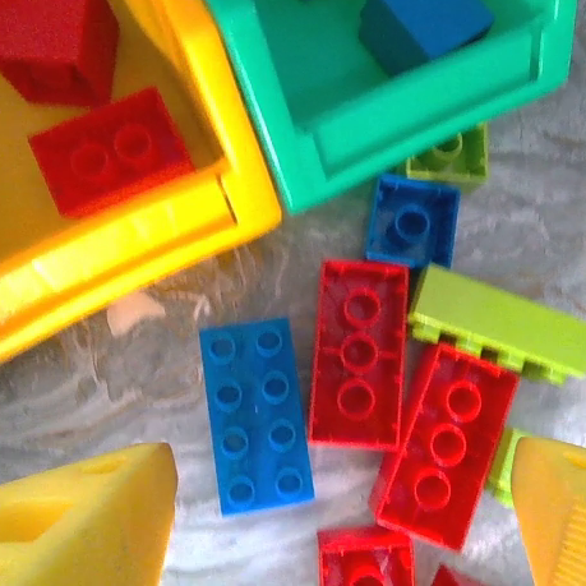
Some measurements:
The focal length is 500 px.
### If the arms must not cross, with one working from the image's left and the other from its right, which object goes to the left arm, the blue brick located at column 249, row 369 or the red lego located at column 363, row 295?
the blue brick

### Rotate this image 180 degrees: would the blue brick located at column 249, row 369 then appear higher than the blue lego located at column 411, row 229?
yes

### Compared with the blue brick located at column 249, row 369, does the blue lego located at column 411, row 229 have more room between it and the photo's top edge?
no

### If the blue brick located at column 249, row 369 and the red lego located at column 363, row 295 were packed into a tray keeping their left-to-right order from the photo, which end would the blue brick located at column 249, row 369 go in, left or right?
left

